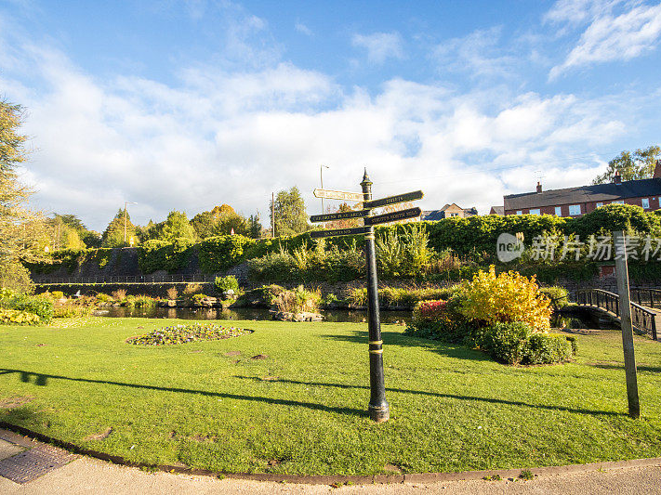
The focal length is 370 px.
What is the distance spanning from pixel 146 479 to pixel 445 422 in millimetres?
3039

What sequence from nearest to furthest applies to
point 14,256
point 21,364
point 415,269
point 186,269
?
point 21,364, point 14,256, point 415,269, point 186,269

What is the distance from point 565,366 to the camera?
6.71 meters

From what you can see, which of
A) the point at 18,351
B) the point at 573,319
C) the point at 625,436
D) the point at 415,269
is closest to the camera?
the point at 625,436

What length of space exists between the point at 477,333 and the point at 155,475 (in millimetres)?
7276

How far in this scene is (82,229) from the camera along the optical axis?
257 feet

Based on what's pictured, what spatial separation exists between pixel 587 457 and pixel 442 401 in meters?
1.64

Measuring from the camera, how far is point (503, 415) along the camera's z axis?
432cm

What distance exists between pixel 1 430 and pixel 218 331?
22.8ft

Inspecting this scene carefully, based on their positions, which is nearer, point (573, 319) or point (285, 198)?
point (573, 319)

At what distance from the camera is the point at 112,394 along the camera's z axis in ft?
16.8

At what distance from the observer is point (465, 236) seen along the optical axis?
981 inches

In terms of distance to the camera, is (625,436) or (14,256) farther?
(14,256)

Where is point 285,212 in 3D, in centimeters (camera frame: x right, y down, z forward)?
(-585, -461, 4838)

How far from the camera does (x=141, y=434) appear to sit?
154 inches

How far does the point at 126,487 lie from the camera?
3118 mm

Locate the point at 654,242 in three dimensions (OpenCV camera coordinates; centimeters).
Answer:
(1771, -25, 2020)

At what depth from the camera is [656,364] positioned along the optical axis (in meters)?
6.88

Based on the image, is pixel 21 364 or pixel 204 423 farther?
pixel 21 364

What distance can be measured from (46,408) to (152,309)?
74.8 feet

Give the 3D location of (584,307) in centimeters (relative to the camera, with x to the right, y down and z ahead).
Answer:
(1079, 257, 1574)

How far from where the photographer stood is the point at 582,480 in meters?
3.11

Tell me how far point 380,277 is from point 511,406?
20165mm
